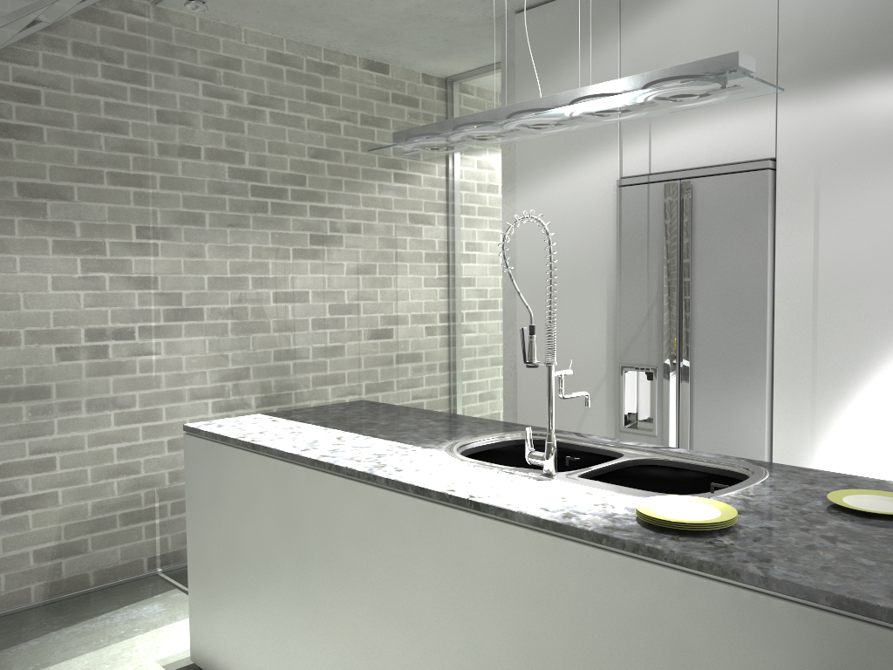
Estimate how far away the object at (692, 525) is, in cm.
171.6
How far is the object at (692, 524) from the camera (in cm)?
171.7
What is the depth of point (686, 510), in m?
1.708
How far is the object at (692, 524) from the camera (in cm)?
171.7
